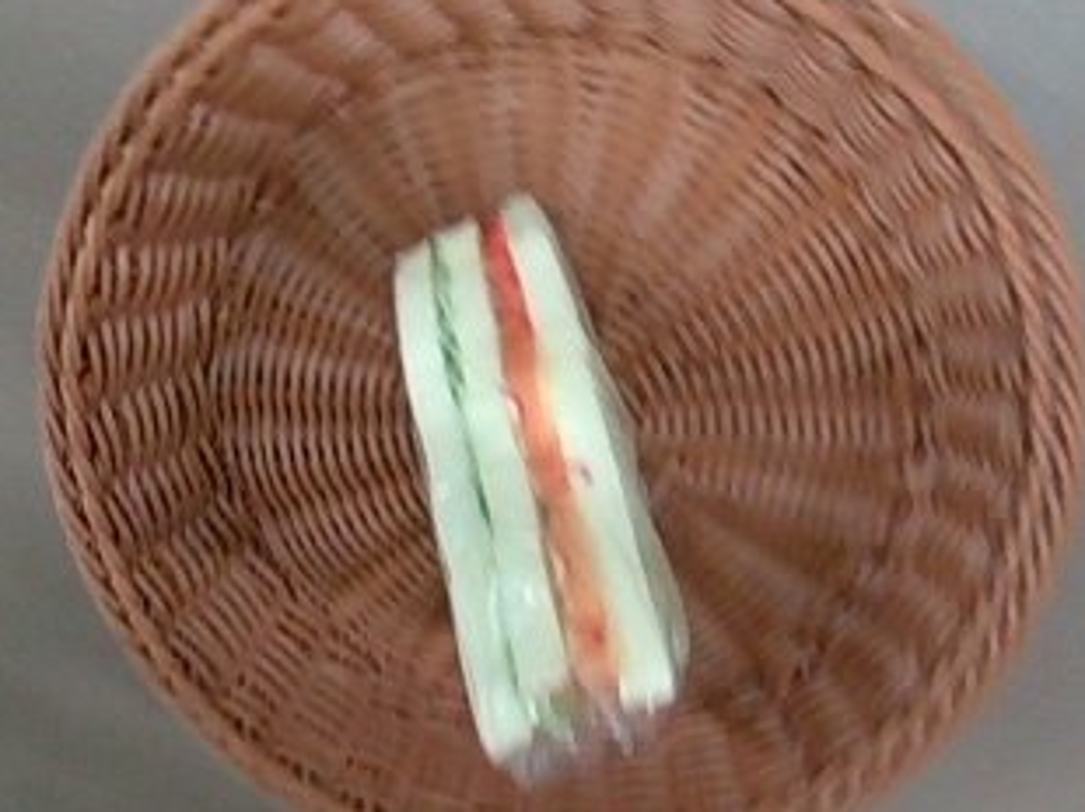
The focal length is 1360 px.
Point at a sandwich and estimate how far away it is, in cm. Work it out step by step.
Location: (554, 568)
Endpoints: (433, 508), (635, 463)
Span in the image = √((635 - 433)² + (508 - 463)²) = 207 px
True span ≈ 5.4 cm
Distance = focal length · true span / span in the image = 1360 · 5.4 / 207 = 35.5 cm
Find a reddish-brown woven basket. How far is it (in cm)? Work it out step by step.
Location: (796, 201)
Endpoints: (199, 10), (932, 743)
Span in the image = √((932 - 199)² + (743 - 10)²) = 1037 px
True span ≈ 28.7 cm
Distance = focal length · true span / span in the image = 1360 · 28.7 / 1037 = 37.6 cm
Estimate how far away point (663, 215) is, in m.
0.391
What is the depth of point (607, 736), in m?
0.330
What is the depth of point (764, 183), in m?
0.390
